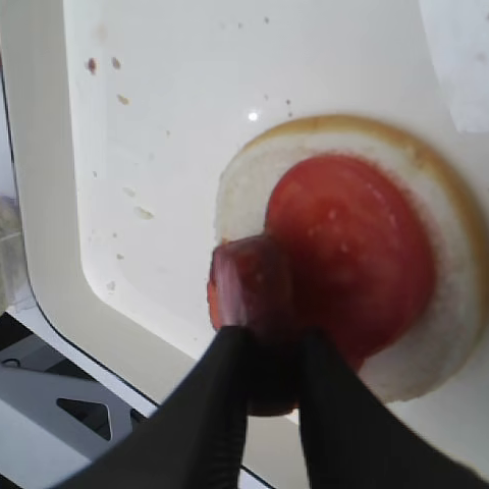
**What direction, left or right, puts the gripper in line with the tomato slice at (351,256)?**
Right

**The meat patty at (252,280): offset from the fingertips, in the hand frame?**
Left: 5 mm; up: 22 mm; forward: 3 mm

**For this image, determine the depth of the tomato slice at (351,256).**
Around 134 mm

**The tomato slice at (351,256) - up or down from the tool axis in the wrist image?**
Up

